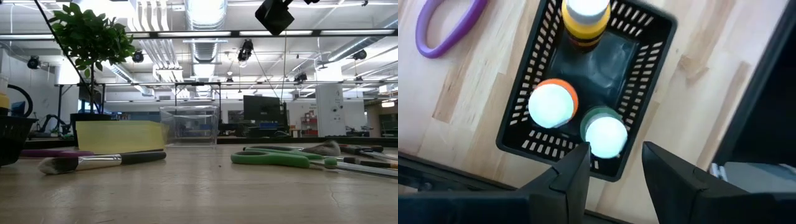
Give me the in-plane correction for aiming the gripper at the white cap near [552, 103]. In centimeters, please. left: 3.7, up: 2.1
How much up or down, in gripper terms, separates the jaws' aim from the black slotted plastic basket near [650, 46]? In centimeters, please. up: 5.0
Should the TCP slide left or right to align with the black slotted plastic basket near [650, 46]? right
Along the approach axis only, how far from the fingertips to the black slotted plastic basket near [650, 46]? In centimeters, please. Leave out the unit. 10.7
